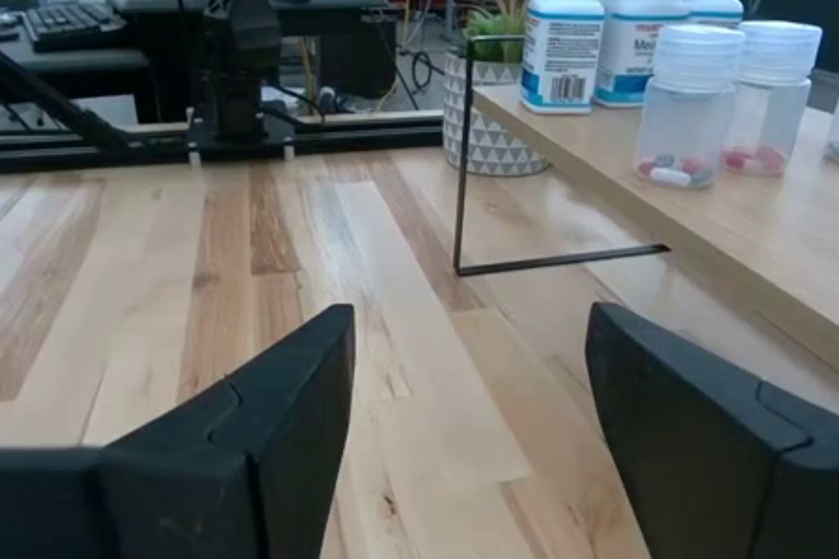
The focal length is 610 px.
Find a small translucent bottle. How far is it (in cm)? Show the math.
Position in the image: (698, 53)
Opposite edges: (674, 184), (702, 27)
Size in pixels = sqrt((702 - 674)^2 + (184 - 27)^2) = 159 px
Actual size: about 6.3 cm
Depth = focal length * actual size / size in pixels = 610 * 6.3 / 159 = 24.2 cm
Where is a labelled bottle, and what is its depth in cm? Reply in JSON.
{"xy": [644, 2], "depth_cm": 36.1}
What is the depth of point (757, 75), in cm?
25.6
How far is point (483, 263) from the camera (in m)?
0.495
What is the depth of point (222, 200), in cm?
60.3
